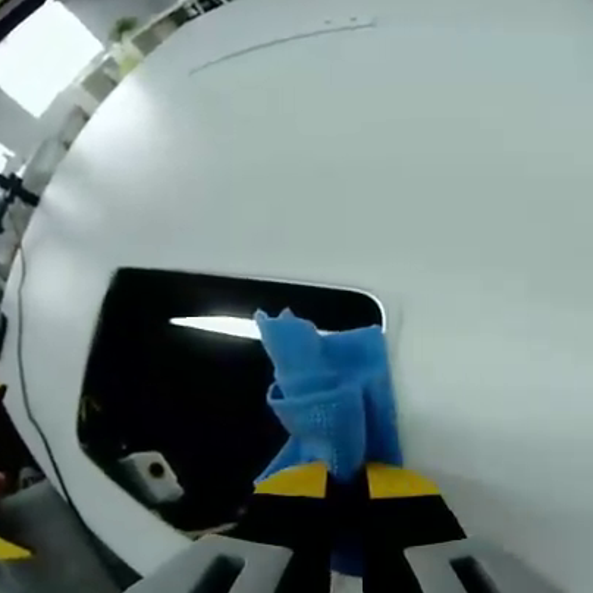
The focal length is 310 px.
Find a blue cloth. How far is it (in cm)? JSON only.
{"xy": [330, 394], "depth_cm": 9.7}
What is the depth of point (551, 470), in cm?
10.7
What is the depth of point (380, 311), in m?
0.145
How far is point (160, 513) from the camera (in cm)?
15.1
